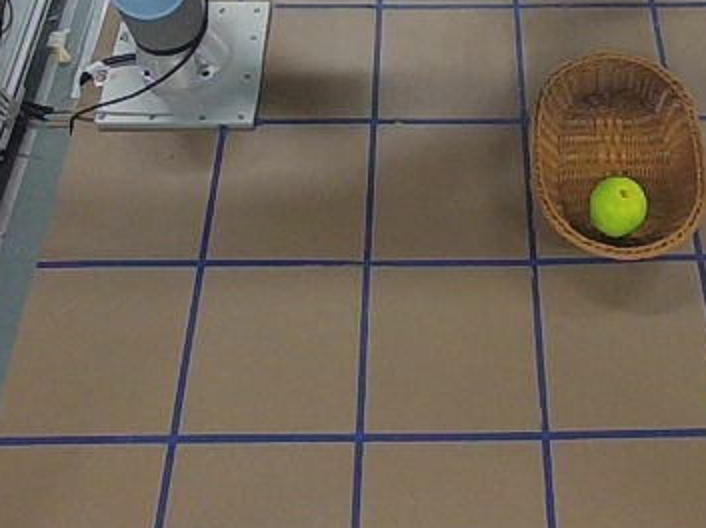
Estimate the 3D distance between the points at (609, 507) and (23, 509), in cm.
71.8
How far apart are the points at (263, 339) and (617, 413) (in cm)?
48.2
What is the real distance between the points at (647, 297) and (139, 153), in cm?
79.5
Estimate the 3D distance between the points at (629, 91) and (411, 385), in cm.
56.8
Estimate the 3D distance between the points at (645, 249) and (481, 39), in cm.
46.6
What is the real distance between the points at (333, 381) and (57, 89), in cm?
163.8
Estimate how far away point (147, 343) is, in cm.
100.6
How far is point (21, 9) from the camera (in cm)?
215.5
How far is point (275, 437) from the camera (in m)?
0.948
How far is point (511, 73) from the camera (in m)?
1.225
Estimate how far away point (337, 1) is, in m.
1.304
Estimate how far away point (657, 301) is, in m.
1.030
